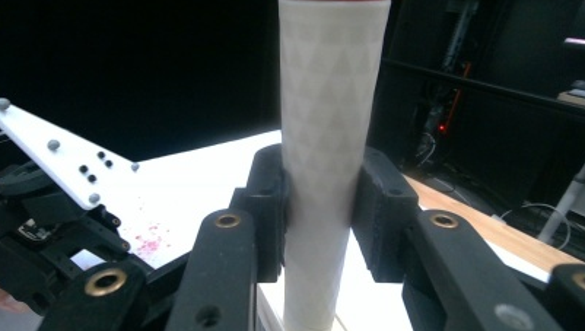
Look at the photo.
Along the viewing direction, how far away is point (302, 82)?
~2.9 in
Can you measure point (219, 254) to point (417, 31)?
~60.4 in
which one is more distant point (194, 50) or point (417, 31)
Point (417, 31)
Compare the depth of point (391, 184) and point (148, 231); which is closer to the camera?
Point (391, 184)
